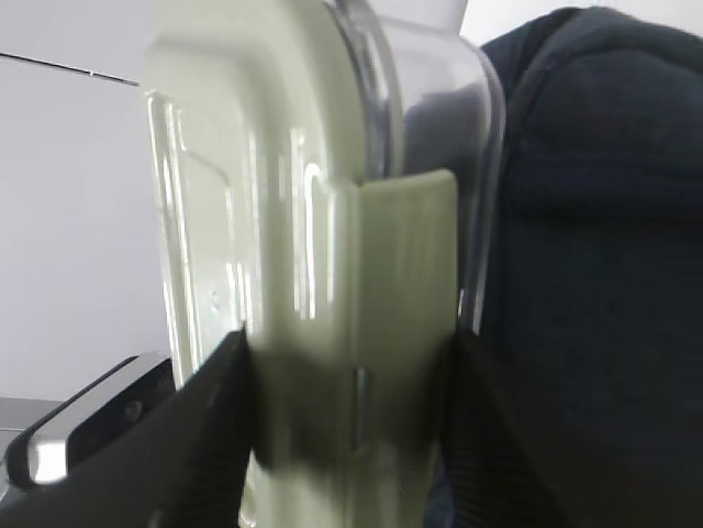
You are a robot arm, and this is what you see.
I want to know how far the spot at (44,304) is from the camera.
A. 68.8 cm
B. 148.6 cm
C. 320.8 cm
A.

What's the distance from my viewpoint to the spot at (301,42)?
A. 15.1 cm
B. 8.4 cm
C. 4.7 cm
B.

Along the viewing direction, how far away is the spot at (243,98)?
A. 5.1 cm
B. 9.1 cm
B.

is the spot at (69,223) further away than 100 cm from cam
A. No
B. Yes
A.

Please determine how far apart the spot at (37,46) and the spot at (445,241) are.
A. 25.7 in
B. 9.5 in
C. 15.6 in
A.

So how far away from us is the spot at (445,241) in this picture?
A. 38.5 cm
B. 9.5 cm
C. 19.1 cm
B.

